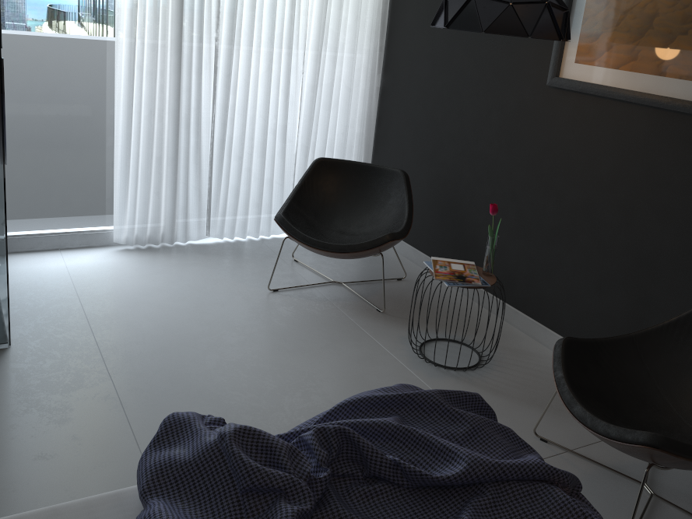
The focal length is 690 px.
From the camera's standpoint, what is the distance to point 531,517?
5.21 feet

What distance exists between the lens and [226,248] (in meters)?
4.57

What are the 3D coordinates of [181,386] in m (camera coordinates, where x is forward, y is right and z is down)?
(2.97, -0.70, 0.54)

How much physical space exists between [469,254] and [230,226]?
163cm

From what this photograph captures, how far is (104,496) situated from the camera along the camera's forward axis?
66.2 inches

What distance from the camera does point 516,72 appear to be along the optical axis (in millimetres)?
3681

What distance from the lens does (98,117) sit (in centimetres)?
413

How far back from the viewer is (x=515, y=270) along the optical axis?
12.6 feet

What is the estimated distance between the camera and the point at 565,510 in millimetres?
1594

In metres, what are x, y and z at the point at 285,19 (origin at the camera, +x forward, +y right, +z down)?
(4.37, -0.40, -1.56)

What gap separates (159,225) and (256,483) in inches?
124

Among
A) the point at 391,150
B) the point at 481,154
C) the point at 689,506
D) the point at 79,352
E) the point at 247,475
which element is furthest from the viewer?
the point at 391,150

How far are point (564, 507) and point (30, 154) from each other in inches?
141

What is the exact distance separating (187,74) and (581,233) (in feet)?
8.20

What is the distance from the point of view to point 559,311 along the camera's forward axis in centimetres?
359

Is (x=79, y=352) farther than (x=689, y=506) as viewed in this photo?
Yes

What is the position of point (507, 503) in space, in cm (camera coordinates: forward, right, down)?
(161, 37, 55)

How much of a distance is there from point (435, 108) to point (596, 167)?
133 cm

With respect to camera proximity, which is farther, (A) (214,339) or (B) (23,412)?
(A) (214,339)

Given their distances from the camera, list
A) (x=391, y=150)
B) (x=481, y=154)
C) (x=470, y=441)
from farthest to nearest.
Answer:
(x=391, y=150), (x=481, y=154), (x=470, y=441)

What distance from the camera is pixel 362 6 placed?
4597mm

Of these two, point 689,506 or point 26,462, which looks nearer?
point 26,462

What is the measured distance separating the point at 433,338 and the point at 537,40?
1.65 metres
